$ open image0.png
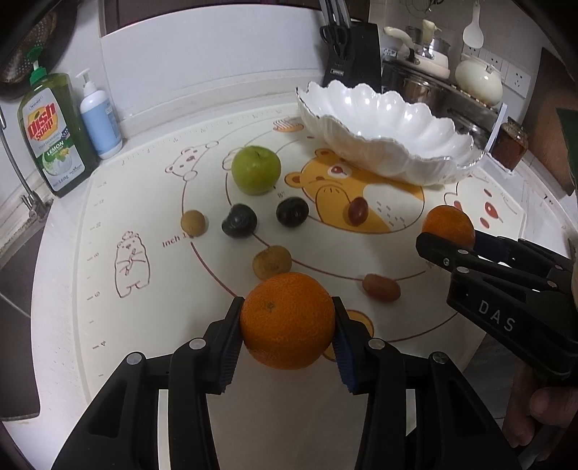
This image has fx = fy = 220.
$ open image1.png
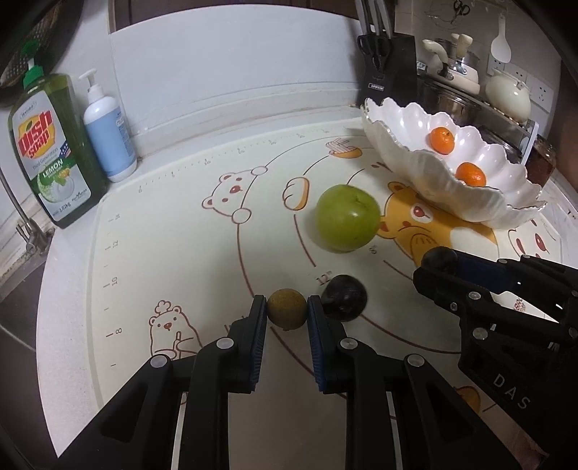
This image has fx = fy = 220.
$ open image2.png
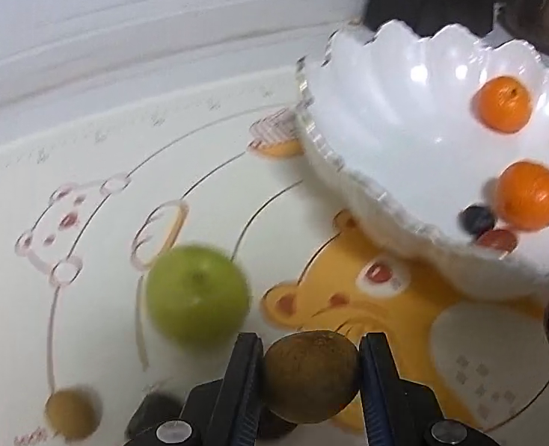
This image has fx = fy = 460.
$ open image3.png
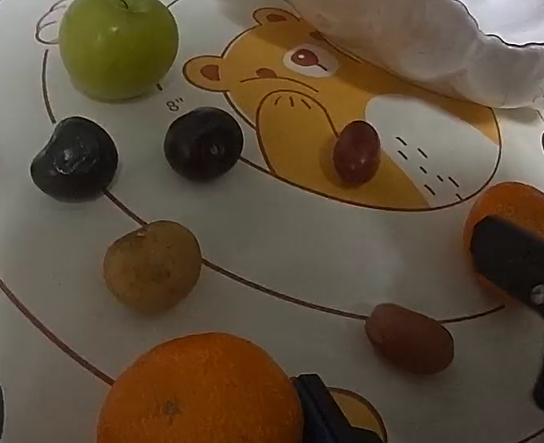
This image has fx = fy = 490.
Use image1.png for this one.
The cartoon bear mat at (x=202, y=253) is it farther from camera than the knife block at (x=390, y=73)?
No
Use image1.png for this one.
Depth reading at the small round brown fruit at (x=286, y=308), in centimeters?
About 11.1 cm
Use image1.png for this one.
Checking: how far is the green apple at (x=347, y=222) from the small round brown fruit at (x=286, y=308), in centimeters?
About 6.8 cm
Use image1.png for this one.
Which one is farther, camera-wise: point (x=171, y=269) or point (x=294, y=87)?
Point (x=294, y=87)
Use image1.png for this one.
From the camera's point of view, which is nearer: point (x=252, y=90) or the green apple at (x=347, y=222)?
The green apple at (x=347, y=222)
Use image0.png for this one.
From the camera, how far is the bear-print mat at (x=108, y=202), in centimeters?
About 22.0 cm
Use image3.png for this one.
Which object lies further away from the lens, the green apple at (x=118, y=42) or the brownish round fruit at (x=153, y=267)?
The green apple
